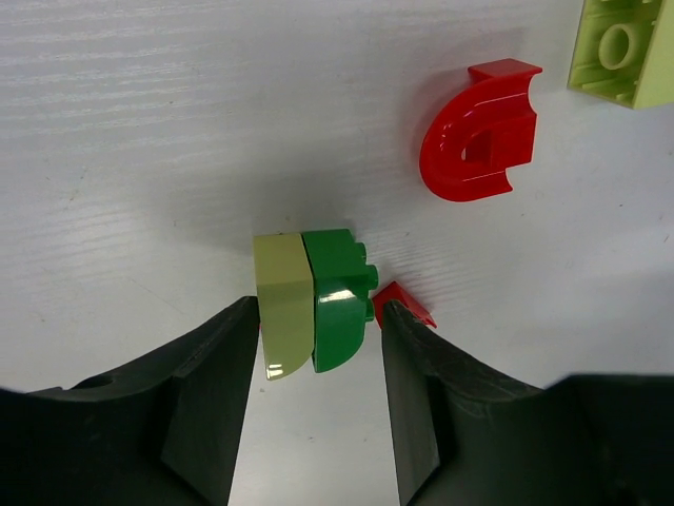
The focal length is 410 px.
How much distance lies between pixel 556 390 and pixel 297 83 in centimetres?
12.1

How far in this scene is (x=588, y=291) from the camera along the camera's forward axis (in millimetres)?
218

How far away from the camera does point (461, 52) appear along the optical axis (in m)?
0.14

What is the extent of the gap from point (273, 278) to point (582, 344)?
20.5cm

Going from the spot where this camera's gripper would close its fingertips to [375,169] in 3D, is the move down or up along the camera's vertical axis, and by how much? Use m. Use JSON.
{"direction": "up", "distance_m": 0.051}

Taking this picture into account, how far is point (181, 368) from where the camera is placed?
84 millimetres

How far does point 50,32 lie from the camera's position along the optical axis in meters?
0.11

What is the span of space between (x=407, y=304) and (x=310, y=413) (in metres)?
0.09

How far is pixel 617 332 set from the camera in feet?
0.80

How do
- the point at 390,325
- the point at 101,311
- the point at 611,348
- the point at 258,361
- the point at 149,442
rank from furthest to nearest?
the point at 611,348, the point at 258,361, the point at 101,311, the point at 390,325, the point at 149,442

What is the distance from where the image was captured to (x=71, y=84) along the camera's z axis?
12.0 cm

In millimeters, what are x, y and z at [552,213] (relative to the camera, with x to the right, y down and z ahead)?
(98, -21, 183)

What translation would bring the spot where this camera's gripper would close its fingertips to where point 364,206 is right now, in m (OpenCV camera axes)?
(0.018, -0.038, 0.013)

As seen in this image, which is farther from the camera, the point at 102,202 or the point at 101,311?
the point at 101,311

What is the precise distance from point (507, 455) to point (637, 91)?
128 mm

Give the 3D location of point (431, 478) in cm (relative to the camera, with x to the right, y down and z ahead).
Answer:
(1.7, 3.9, 7.3)

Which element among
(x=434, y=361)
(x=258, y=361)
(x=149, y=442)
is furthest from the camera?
(x=258, y=361)

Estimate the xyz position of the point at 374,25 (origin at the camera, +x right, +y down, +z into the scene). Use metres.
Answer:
(0.013, -0.073, 0.127)

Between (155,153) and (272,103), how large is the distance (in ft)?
0.14

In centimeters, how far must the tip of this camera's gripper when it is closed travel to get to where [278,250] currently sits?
2.5

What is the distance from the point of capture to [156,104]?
0.13 metres

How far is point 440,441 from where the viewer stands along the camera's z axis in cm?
6.6

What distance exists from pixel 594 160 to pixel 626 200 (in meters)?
0.03

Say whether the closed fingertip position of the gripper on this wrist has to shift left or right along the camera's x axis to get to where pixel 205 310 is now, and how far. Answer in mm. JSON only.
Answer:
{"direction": "left", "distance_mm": 49}

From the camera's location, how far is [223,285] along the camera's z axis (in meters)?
0.17

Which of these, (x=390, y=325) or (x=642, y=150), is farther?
(x=642, y=150)
